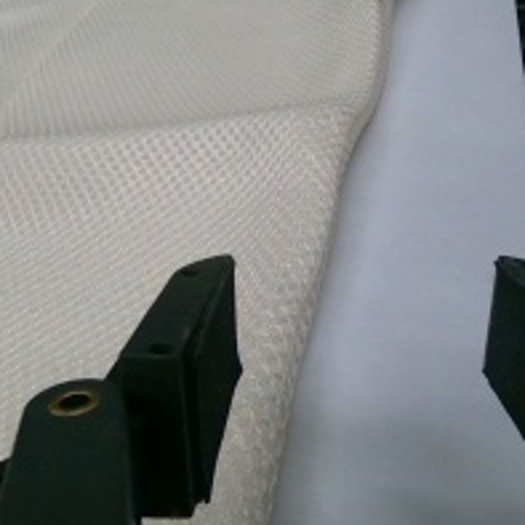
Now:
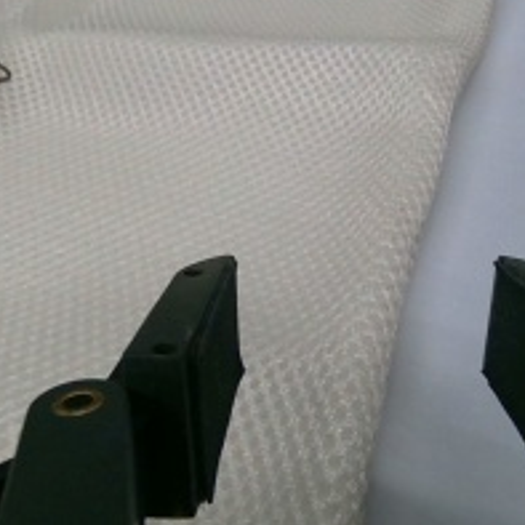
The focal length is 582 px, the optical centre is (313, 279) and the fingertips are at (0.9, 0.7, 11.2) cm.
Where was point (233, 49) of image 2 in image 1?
[120, 140]
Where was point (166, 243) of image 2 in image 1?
[51, 347]
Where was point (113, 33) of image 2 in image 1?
[2, 142]
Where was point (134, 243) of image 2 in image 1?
[19, 351]
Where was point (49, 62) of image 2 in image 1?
out of view
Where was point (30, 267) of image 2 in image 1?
out of view
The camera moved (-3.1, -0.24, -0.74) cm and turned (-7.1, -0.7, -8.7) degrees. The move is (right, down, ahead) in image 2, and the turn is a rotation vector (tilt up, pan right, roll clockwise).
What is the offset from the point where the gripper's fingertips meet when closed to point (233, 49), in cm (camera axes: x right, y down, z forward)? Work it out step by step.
Same point in image 1: (120, 140)
Lens distortion: small
With the camera's turn undone = (120, 140) rotated by (7.1, 0.7, 8.7) degrees = (150, 33)
Disparity in x = 150 - 233 = -83 px
Pixels from centre = 150 - 313 = -163 px
Depth = (focal length * move right - pixels from centre * move ahead) / disparity = (582 * (-3.1) - (-163) * (-0.74)) / (-83) = (-1804.2 - 120.62) / (-83) = -1924.82 / (-83) = 23.2 cm
Right of the camera = (x - centre x) * depth / focal length = (233 - 313) * 23.2 / 582 = -3.2 cm
Down from the camera = (y - centre y) * depth / focal length = (49 - 279) * 23.2 / 582 = -9.2 cm
Offset = (right, down, depth) - fingertips = (-3.2, -9.2, 23.2) - (0.9, 0.7, 11.2) = (-4.1, -9.9, 12.0) cm
Is that point where the fingertips would close? no
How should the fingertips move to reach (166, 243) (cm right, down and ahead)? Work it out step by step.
Same point in image 1: (51, 347)
Lens distortion: small
With the camera's turn undone = (51, 347) rotated by (7.1, 0.7, 8.7) degrees = (58, 235)
Disparity in x = 58 - 166 = -108 px
Pixels from centre = 58 - 313 = -255 px
Depth = (focal length * move right - pixels from centre * move ahead) / disparity = (582 * (-3.1) - (-255) * (-0.74)) / (-108) = (-1804.2 - 188.7) / (-108) = -1992.9 / (-108) = 18.5 cm
Right of the camera = (x - centre x) * depth / focal length = (166 - 313) * 18.5 / 582 = -4.7 cm
Down from the camera = (y - centre y) * depth / focal length = (243 - 279) * 18.5 / 582 = -1.1 cm
Offset = (right, down, depth) - fingertips = (-4.7, -1.1, 18.5) - (0.9, 0.7, 11.2) = (-5.6, -1.8, 7.3) cm
Is that point where the fingertips would close? no
